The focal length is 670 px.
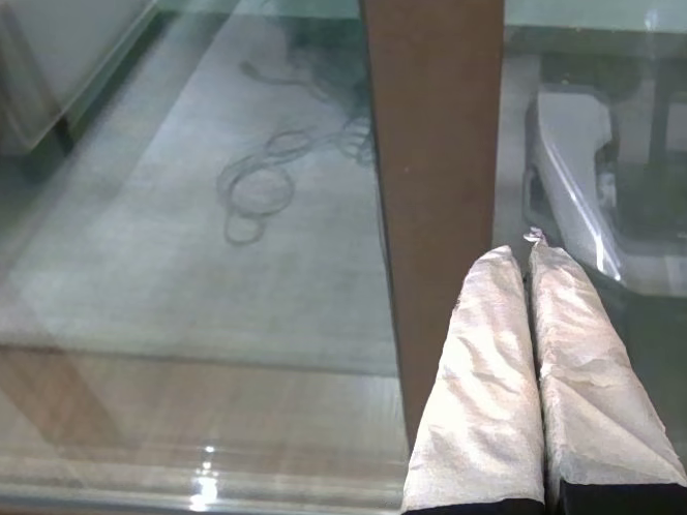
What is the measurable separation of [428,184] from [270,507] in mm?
815

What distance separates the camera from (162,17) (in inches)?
20.73

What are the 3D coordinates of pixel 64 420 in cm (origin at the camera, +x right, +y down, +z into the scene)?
(-40.6, 24.4, 106.0)

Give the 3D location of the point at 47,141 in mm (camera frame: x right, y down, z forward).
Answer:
(-253, -99, 644)

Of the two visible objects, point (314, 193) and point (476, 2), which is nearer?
point (476, 2)

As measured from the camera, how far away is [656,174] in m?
0.53

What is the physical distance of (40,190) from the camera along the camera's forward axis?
70.0 centimetres

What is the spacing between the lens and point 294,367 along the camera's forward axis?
85.2 cm

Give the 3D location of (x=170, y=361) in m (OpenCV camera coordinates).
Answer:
(-0.214, 0.133, 0.889)

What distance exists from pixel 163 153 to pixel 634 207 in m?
0.41

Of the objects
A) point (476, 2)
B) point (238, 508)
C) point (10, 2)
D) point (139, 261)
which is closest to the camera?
point (476, 2)

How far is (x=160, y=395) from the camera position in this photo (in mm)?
961

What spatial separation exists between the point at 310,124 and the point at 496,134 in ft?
0.60

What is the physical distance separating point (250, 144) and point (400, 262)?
16.6cm

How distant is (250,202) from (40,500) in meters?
0.84

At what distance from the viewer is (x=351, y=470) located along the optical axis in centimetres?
103.6

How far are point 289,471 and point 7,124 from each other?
656 mm

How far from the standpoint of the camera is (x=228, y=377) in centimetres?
89.5

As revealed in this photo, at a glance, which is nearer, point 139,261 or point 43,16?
point 43,16

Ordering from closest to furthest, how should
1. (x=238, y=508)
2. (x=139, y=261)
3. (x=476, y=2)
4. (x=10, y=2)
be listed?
(x=476, y=2), (x=10, y=2), (x=139, y=261), (x=238, y=508)

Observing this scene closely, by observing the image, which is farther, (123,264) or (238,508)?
(238,508)

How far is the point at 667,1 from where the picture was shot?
0.43m

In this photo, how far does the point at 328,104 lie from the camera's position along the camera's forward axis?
1.829ft
